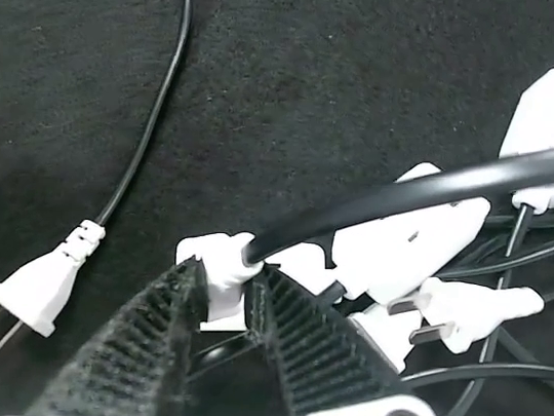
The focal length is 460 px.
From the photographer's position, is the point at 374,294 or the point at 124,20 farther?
the point at 124,20

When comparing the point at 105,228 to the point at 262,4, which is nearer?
the point at 105,228

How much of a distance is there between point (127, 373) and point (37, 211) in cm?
9.6

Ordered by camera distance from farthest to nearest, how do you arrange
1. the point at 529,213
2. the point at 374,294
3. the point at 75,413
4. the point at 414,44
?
1. the point at 414,44
2. the point at 529,213
3. the point at 374,294
4. the point at 75,413

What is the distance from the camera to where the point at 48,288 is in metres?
0.14

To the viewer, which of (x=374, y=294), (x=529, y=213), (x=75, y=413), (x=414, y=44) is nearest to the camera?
(x=75, y=413)

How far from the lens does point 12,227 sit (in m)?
0.16

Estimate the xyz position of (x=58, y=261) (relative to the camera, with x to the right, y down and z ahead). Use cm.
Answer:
(-7.0, 1.7, 14.8)

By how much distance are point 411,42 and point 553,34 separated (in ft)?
0.21

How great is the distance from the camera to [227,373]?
15.5 centimetres

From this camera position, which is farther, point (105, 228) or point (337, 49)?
point (337, 49)

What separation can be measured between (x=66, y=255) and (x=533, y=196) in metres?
0.17

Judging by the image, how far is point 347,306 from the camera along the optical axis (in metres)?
0.16

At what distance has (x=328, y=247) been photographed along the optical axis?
0.17m

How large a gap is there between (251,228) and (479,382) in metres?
0.09

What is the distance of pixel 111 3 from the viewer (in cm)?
18.4

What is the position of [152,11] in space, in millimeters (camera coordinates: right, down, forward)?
(-50, -78, 186)

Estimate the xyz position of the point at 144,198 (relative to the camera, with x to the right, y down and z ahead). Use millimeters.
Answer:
(-48, -3, 166)

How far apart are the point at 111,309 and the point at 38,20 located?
0.12 metres

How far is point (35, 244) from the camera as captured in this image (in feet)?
0.52

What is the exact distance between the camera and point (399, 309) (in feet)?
0.50

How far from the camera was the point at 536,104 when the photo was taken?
0.18 m

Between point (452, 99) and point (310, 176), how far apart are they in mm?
69
